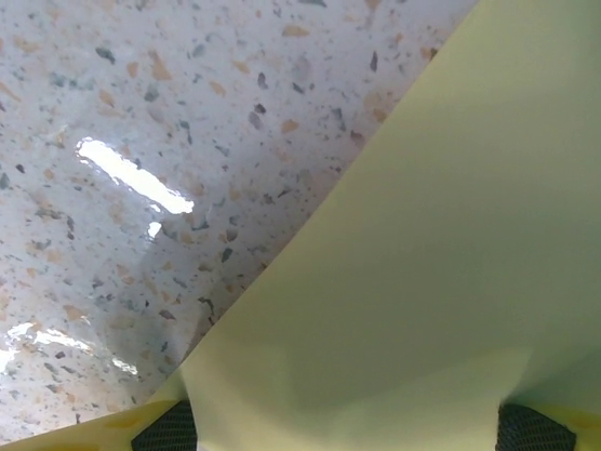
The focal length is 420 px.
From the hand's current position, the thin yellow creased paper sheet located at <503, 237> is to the right.
